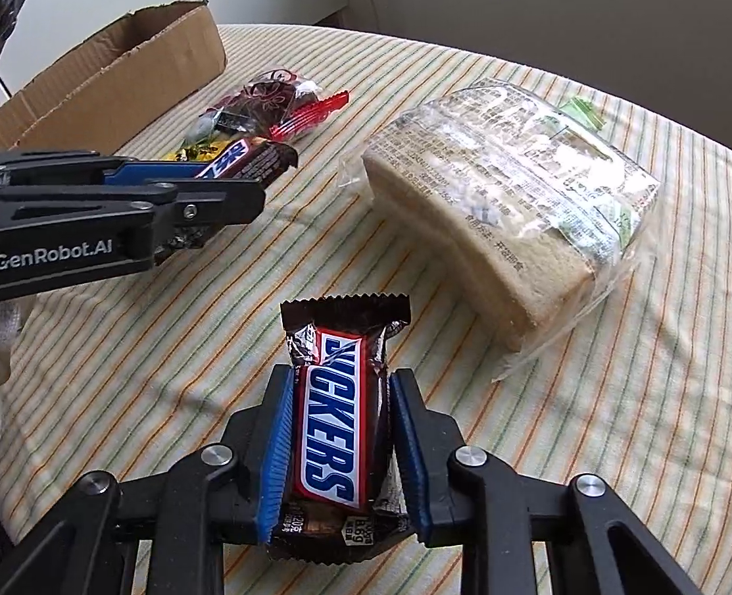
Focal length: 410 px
**Question:** Which of the surface at x=108, y=576 and the surface at x=31, y=366 is at the front, depth-wise?
**Answer:** surface at x=108, y=576

**Question:** Which of the surface at x=93, y=155 and the surface at x=415, y=461 is at the front, depth-wise?
**Answer:** surface at x=415, y=461

**Question:** Which of the surface at x=43, y=2 and the surface at x=396, y=354 is at the front, depth-wise?
**Answer:** surface at x=396, y=354

**Question:** Find the distance between the surface at x=33, y=277 and the camera. Use millimeters. Number only.
**Answer:** 74

**Question:** Between the surface at x=93, y=155 and the surface at x=33, y=277, what's the distance? Use millimeters. Number only.
**Answer:** 105

